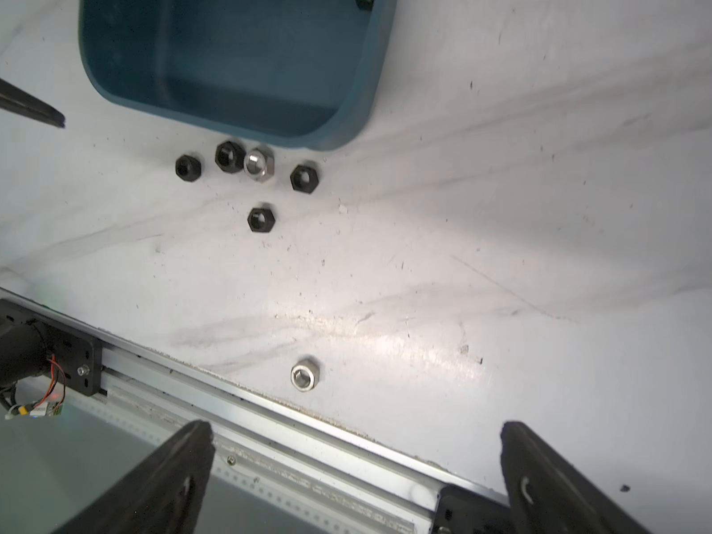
What's the along-axis gap between the gripper tips and the black nut at x=229, y=151?
[1] 0.03 metres
[2] 0.12 metres
[3] 0.06 metres
[4] 0.23 metres
Answer: [4] 0.23 metres
To get the black nut at x=229, y=151 straight ahead of the gripper, up or down in its camera view?
[1] down
[2] up
Answer: [2] up
how much left or right till im lined up with the black nut at x=229, y=151
[1] right 0.12 metres
[2] left 0.12 metres
Answer: [2] left 0.12 metres
